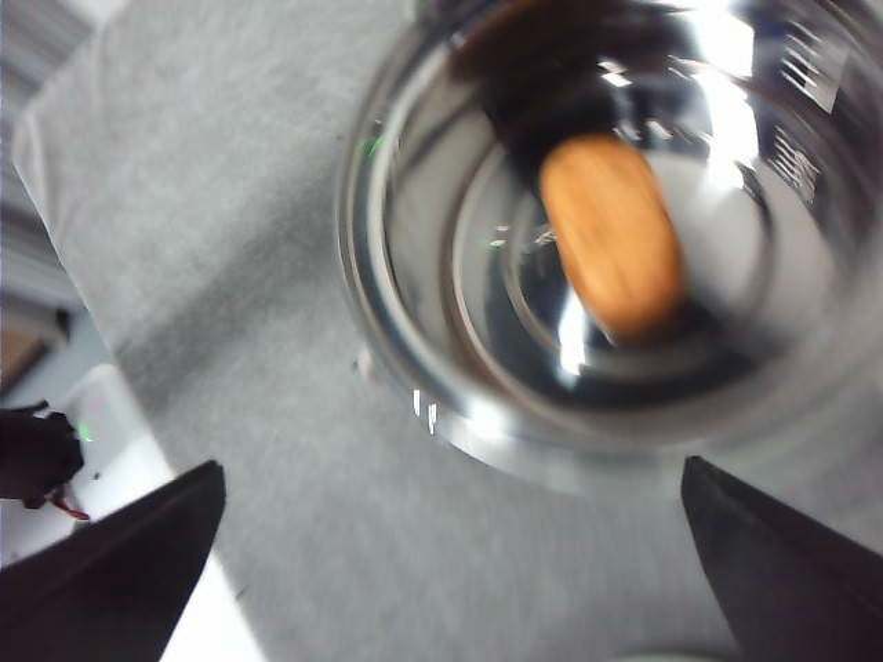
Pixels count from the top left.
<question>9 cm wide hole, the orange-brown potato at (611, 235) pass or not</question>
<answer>yep</answer>
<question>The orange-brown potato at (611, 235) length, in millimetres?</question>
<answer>99</answer>
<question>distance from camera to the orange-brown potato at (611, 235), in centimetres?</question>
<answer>26.9</answer>
